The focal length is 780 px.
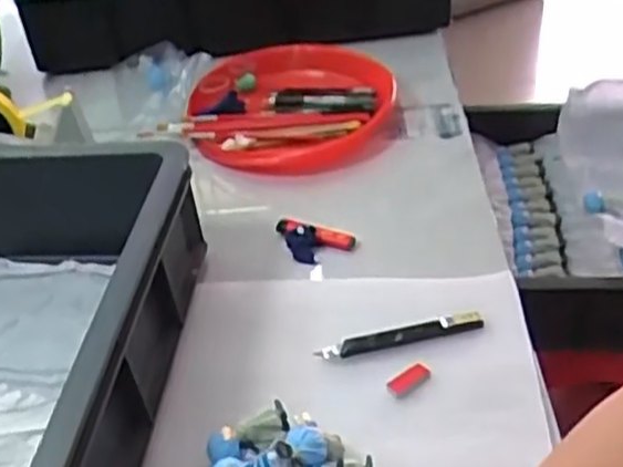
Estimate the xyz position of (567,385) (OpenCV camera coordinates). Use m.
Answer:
(0.314, 0.187, 0.975)

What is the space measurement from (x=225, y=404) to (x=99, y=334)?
0.12 metres

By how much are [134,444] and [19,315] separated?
0.716ft

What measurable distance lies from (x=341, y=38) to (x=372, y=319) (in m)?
0.50

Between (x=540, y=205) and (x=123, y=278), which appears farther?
(x=540, y=205)

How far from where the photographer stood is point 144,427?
1.902 ft

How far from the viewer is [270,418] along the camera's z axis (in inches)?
22.27

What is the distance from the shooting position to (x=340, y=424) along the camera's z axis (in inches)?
23.14

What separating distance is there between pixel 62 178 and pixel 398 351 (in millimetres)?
349

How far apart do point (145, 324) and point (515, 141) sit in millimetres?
706

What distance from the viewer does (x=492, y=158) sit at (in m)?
1.12

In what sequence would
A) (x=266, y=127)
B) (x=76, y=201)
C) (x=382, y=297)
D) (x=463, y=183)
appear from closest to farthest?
(x=382, y=297), (x=76, y=201), (x=463, y=183), (x=266, y=127)

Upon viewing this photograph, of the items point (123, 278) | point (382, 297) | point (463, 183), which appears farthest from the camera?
point (463, 183)

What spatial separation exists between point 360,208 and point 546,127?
45.2 cm

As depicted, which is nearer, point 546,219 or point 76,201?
point 76,201

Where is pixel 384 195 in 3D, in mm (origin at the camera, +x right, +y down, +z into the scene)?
(75, -39, 813)

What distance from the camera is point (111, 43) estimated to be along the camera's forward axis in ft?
3.52

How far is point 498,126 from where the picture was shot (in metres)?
1.11

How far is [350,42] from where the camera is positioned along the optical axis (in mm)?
1039

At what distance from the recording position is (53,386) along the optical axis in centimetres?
62.6

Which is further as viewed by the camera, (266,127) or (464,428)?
(266,127)

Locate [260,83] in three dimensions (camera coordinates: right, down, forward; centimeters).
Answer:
(-6.8, -19.9, 103.8)

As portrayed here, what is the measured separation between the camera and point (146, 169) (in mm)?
696
